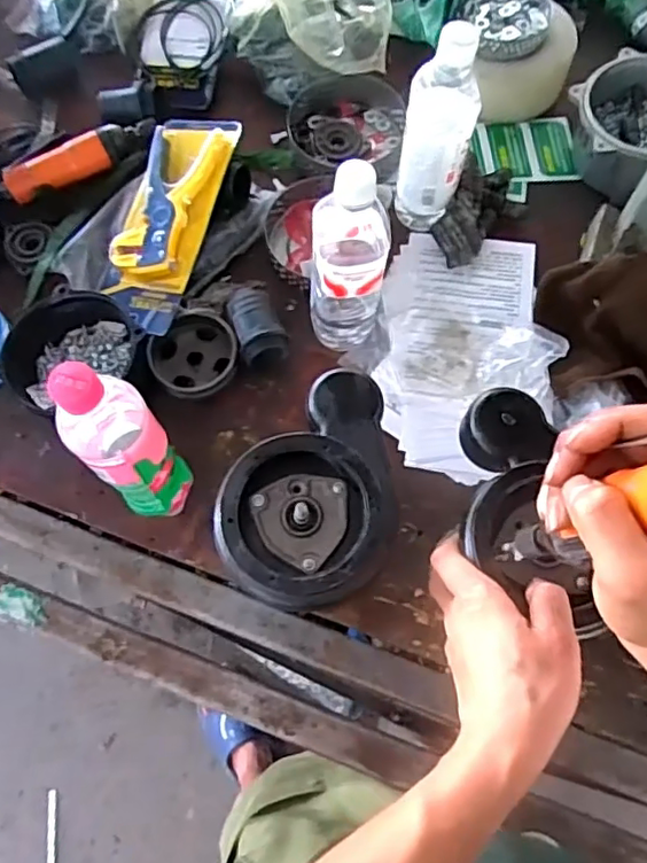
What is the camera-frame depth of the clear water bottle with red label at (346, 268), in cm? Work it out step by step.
Edges: (354, 159), (347, 352)
Actual span parallel to the image plane ≈ 17.3 cm
Span in the image = √((354 - 347)² + (352 - 159)²) = 193 px
Focal length ≈ 650 px
Depth = focal length · actual span / span in the image = 650 · 17.3 / 193 = 58.3 cm
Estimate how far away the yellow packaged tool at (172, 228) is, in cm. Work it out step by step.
Edges: (221, 121), (144, 332)
Actual span parallel to the image plane ≈ 23.5 cm
Span in the image = √((221 - 144)² + (332 - 121)²) = 225 px
Depth = focal length · actual span / span in the image = 650 · 23.5 / 225 = 67.9 cm
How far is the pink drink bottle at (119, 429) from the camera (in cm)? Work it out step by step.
Edges: (51, 370), (187, 500)
Actual span parallel to the image plane ≈ 14.8 cm
Span in the image = √((187 - 51)² + (500 - 370)²) = 188 px
Depth = focal length · actual span / span in the image = 650 · 14.8 / 188 = 51.2 cm
